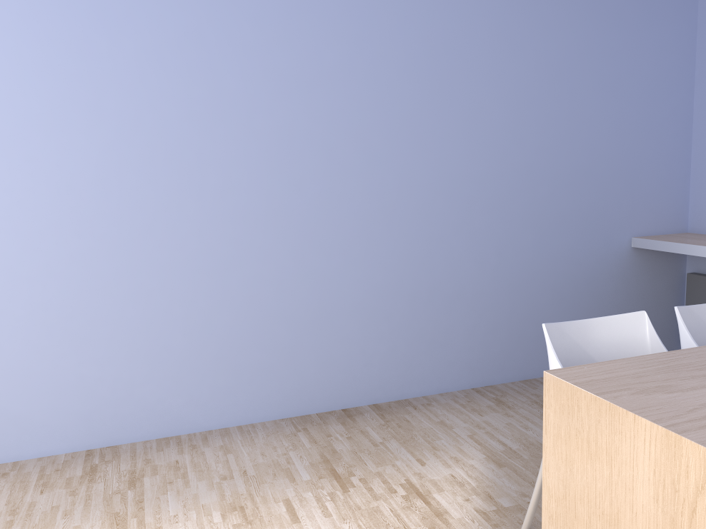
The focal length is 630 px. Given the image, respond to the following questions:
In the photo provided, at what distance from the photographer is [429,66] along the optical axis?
11.4 ft

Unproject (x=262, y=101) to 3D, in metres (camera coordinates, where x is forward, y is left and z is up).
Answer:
(3.21, 0.46, 0.83)

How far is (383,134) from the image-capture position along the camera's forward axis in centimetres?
344

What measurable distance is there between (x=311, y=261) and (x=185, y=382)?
0.91 metres

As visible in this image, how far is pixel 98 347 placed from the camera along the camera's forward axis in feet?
10.2

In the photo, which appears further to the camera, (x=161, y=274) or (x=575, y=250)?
(x=575, y=250)

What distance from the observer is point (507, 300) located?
12.6ft

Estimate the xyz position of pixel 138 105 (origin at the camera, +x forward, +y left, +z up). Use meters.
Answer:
(3.02, 1.02, 0.76)

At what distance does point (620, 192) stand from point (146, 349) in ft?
9.76

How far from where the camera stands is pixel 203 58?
3.09 m

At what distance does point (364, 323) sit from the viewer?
3.55 m

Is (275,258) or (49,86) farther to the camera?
(275,258)

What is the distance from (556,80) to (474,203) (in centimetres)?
89

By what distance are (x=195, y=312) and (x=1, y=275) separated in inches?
35.4

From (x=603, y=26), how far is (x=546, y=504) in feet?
9.80

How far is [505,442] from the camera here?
3.07 meters

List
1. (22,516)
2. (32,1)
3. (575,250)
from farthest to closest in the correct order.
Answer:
(575,250)
(32,1)
(22,516)

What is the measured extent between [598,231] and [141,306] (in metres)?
2.75

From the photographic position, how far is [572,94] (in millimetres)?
3791

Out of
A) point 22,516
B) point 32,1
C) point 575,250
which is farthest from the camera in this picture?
point 575,250

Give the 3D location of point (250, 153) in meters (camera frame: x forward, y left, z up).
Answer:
(3.22, 0.52, 0.56)

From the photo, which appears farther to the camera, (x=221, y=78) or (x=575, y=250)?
(x=575, y=250)

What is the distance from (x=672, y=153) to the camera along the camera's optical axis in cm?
409
